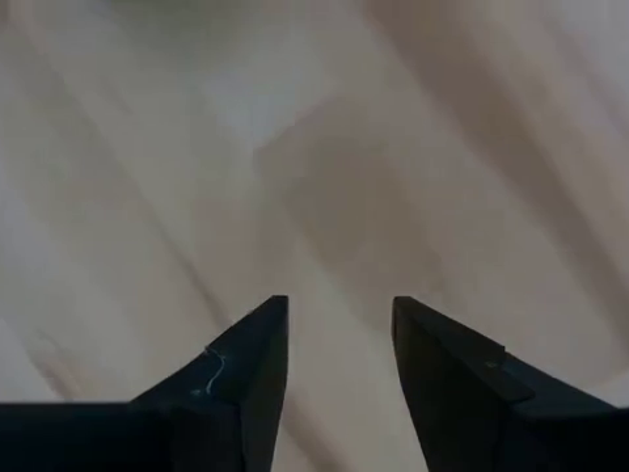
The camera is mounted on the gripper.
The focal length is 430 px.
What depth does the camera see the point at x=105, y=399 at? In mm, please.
192 mm
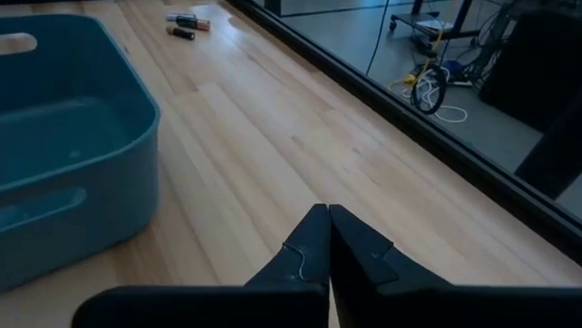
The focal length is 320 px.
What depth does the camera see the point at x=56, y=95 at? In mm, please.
294 mm
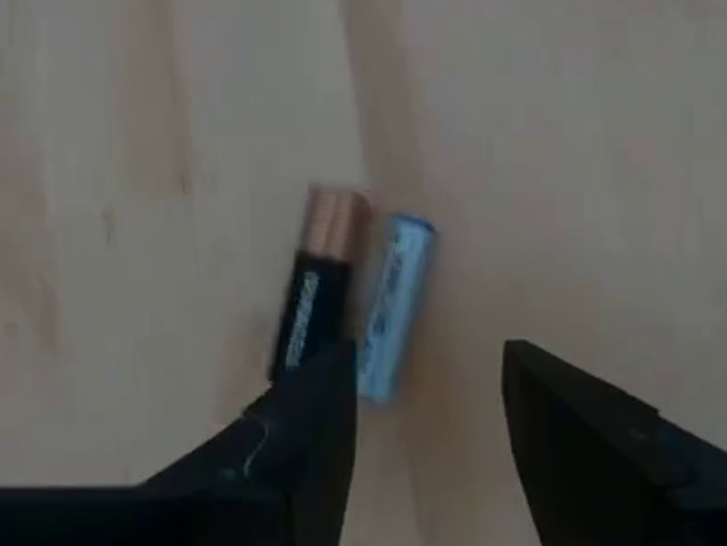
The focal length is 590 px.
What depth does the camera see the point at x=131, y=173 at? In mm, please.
161 mm
